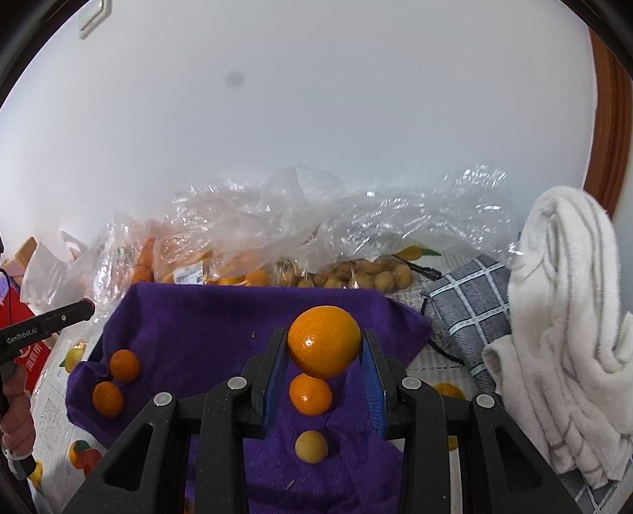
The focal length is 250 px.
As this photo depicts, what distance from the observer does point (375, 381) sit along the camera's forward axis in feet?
0.246

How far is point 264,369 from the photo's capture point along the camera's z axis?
8.1 cm

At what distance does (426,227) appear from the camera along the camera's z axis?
0.203m

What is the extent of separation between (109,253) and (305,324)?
1.266 feet

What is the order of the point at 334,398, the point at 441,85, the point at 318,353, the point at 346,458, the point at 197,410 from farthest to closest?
the point at 441,85 > the point at 334,398 > the point at 346,458 > the point at 318,353 > the point at 197,410

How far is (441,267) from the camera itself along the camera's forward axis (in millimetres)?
293

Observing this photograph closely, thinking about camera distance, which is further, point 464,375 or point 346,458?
point 464,375

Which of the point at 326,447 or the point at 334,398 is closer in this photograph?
the point at 326,447

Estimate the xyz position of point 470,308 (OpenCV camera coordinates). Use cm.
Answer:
(13.9, 4.5, 19.3)

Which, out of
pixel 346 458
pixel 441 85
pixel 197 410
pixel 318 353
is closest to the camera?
pixel 197 410

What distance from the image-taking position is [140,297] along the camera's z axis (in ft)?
0.921

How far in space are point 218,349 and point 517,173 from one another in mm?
439

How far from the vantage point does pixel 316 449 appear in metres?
0.135

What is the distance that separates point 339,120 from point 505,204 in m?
0.200

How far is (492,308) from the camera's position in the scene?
188 millimetres

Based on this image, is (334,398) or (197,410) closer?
(197,410)

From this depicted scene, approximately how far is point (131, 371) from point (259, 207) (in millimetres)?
238

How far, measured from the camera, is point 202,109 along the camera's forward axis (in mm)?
261

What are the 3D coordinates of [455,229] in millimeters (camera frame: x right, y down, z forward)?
(116, -24, 187)

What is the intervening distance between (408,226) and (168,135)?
0.335 metres

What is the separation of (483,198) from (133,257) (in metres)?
0.449

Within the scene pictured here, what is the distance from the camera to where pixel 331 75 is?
0.749 ft

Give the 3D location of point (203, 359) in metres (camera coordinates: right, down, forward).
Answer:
(-0.116, 0.103, 0.224)
